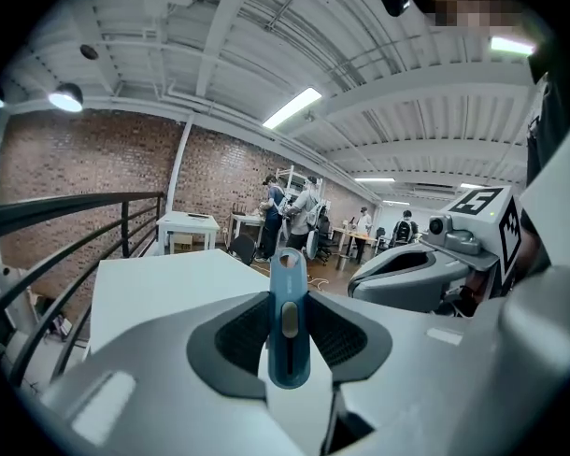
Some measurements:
Q1. Which has more distance from the camera: the surface at 359,152 or the surface at 384,119?
A1. The surface at 359,152

Q2. Which one is more in the foreground, the surface at 252,181 or the surface at 179,237?
A2. The surface at 179,237

Q3. Give me the direct distance from the surface at 359,127 to the surface at 199,146.
A3. Approx. 315 cm

Q4. Give me the depth of the surface at 359,127.
A4. Approx. 224 cm

Q5. How far is the surface at 199,146 from where the picture was taken?
A5. Approx. 225 cm

Q6. Tell me the distance from the viewpoint to the surface at 182,263.
A6. Approx. 54 cm

